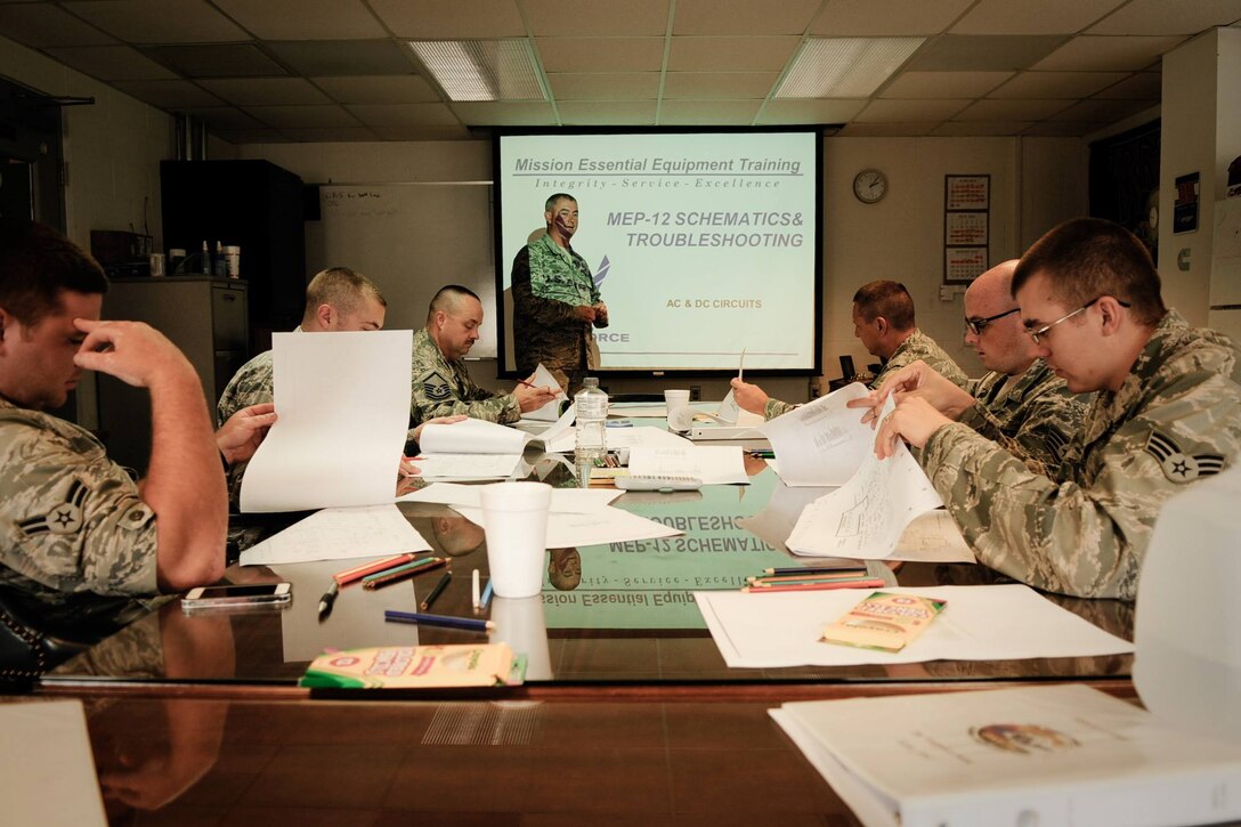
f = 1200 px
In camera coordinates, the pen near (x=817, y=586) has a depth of 1.37 meters.
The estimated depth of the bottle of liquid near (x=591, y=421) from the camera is 2.64 meters.
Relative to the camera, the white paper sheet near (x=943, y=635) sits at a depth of 1.22 meters.
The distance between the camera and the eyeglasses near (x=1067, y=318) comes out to 1.66 meters.
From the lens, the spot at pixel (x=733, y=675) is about 1.14 meters away.
